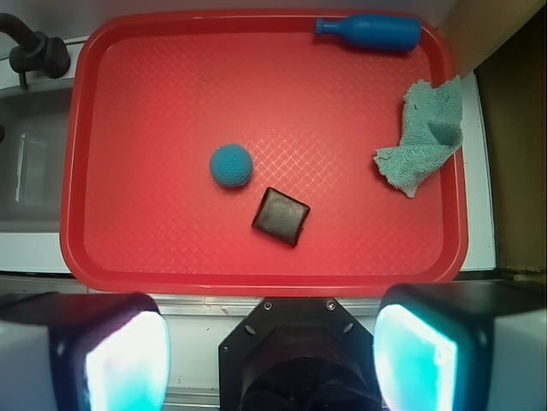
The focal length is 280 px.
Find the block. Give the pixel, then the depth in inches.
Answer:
(281, 217), 10.6 inches
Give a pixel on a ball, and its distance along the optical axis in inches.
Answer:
(231, 165), 10.4 inches
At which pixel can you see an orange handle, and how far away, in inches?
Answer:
not visible
